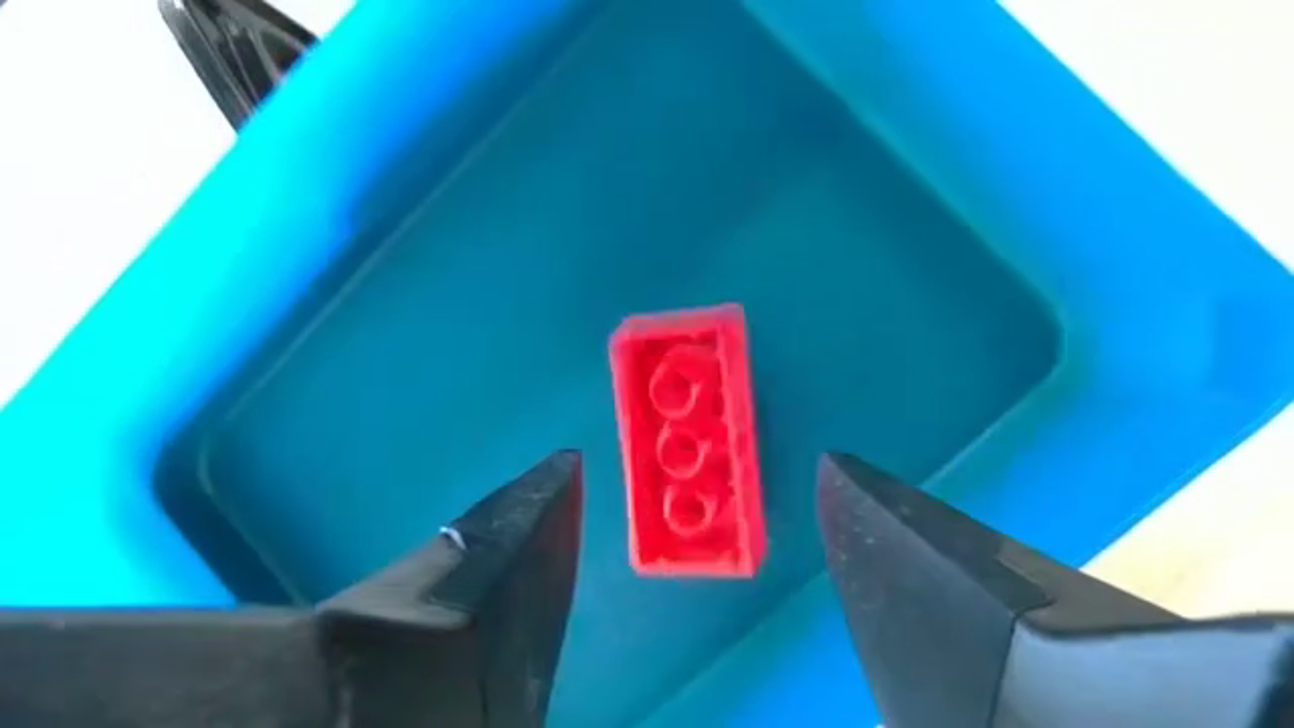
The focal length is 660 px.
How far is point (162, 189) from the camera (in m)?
0.230
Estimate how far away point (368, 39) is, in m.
0.149
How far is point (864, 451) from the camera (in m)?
0.192
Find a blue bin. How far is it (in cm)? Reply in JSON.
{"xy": [522, 170], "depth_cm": 20.5}
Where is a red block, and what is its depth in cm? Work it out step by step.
Position in the image: (680, 360)
Edge pixels: (675, 313), (701, 575)
Size in the image = sqrt((701 - 675)^2 + (575 - 313)^2) = 263 px
Real size: about 6.7 cm
Distance from the camera = focal length * real size / size in the image = 660 * 6.7 / 263 = 16.8 cm
